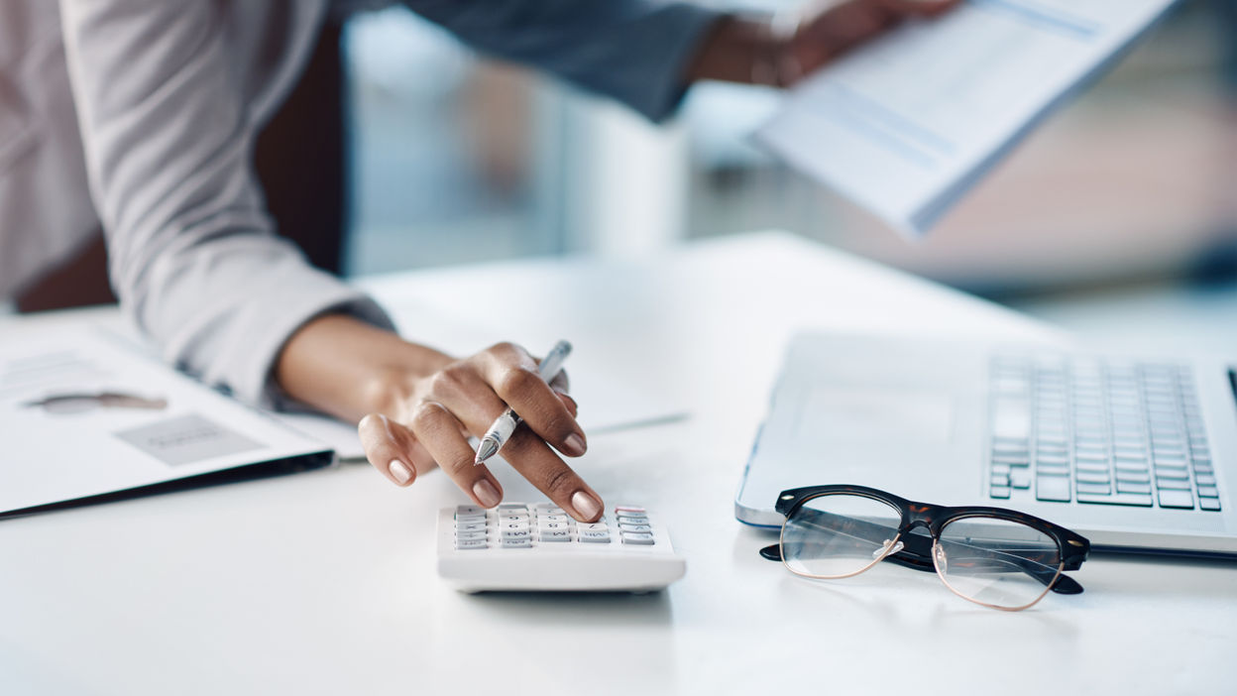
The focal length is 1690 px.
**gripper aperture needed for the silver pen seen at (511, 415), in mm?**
8 millimeters.

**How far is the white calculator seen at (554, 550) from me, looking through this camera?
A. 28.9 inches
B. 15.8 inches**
A.

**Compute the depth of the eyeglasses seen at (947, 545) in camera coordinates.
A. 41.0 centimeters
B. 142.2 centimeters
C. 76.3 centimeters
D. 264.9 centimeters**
C.

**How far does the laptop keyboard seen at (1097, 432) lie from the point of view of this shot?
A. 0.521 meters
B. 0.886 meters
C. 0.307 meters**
B.

